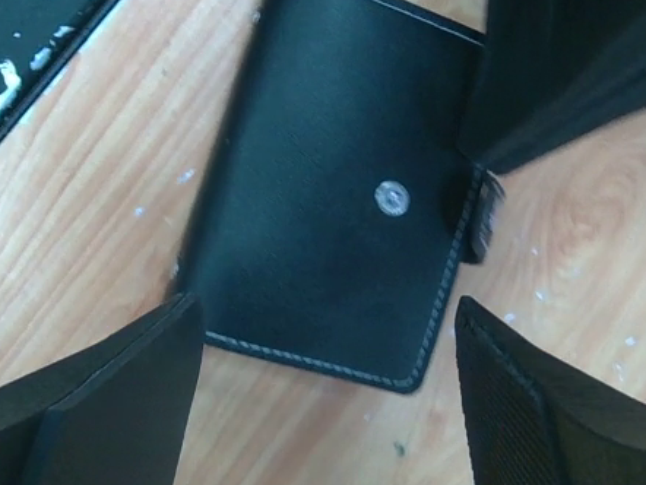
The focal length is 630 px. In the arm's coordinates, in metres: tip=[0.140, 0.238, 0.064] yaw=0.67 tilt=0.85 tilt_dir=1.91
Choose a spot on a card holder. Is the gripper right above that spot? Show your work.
Card holder: pixel (323, 253)
Spot straight below the gripper: (295, 294)
Offset right in the image ≈ 0.008 m
Offset up in the image ≈ 0.010 m
Image right, in the arm's axes = (cos(yaw), sin(yaw)) = (cos(0.67), sin(0.67)) = (0.784, 0.621)
Image up, in the arm's axes = (-sin(yaw), cos(yaw)) = (-0.621, 0.784)
Move = offset right · image right + offset up · image up = 0.008 · (0.784, 0.621) + 0.010 · (-0.621, 0.784) = (0.000, 0.013) m
New position = tip + move = (0.140, 0.238) + (0.000, 0.013) = (0.140, 0.251) m
Length of the move = √(0.000² + 0.013²) = 0.013 m
Lined up (within 0.02 m)? 0.013 < 0.02, so yes
